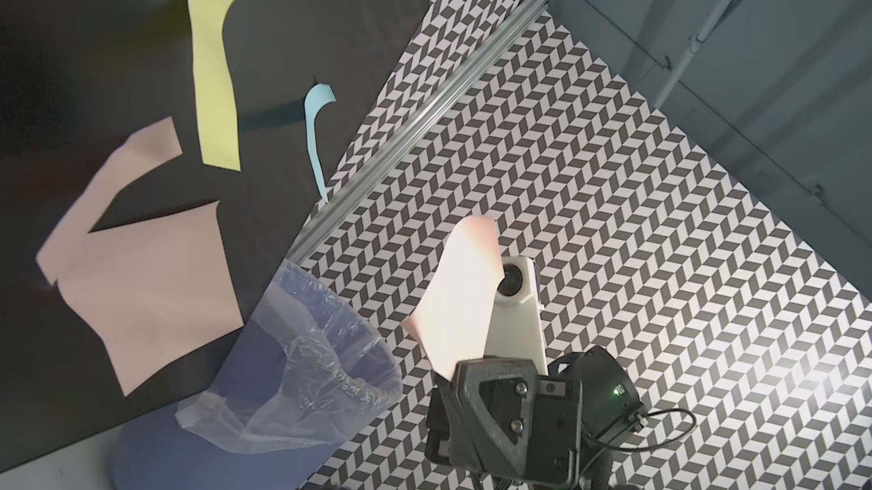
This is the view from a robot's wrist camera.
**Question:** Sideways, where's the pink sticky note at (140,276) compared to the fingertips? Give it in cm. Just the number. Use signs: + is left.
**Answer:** +15.4

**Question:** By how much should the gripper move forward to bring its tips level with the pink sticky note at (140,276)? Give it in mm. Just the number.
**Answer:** 106

